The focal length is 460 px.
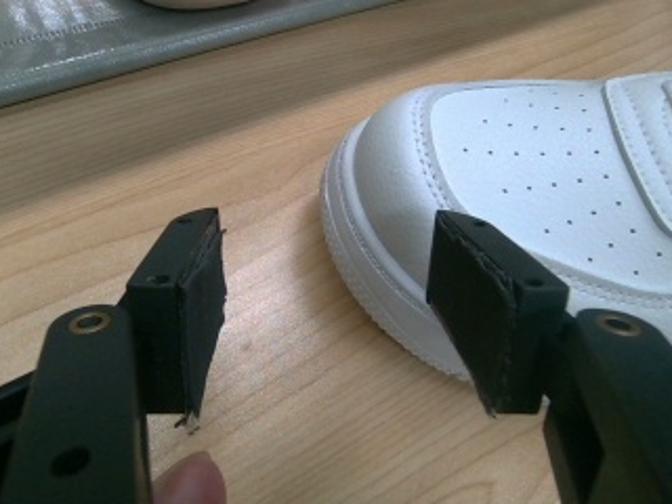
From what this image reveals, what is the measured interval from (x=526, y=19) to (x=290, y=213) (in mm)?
205

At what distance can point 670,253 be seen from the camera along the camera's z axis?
14.1 centimetres

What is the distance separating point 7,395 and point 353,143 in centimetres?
12.2

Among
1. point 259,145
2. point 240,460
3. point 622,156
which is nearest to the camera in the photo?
point 240,460

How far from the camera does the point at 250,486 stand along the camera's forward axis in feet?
0.41

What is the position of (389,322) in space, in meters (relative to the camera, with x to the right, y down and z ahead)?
(0.016, 0.022, 0.144)

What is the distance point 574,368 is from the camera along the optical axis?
0.07m

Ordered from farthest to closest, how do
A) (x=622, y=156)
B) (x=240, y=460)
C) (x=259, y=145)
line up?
(x=259, y=145) > (x=622, y=156) > (x=240, y=460)

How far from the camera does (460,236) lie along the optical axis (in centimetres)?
9.5

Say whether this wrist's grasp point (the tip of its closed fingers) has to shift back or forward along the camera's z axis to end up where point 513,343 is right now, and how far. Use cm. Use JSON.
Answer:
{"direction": "back", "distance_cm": 3.0}

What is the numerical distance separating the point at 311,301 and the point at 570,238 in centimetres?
8.2

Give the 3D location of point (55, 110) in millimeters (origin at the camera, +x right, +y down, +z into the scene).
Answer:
(-106, -53, 163)

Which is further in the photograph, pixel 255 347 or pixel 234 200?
pixel 234 200

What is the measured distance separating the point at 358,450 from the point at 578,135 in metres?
0.12

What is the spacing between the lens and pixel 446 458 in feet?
0.48

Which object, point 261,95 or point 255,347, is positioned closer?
point 255,347

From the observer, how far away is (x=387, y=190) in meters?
0.14

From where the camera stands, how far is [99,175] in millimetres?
156

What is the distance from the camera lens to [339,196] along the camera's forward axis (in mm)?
150

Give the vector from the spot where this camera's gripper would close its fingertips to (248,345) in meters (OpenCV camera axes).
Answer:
(-0.024, 0.034, 0.036)

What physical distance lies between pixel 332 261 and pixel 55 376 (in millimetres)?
115

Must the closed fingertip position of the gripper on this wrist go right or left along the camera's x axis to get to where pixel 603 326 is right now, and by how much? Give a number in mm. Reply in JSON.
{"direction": "right", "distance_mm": 45}

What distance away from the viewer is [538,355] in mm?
79

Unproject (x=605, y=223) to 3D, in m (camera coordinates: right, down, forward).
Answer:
(0.081, -0.009, 0.143)

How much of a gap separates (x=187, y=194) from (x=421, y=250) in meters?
0.09

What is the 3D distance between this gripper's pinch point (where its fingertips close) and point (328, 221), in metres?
0.05
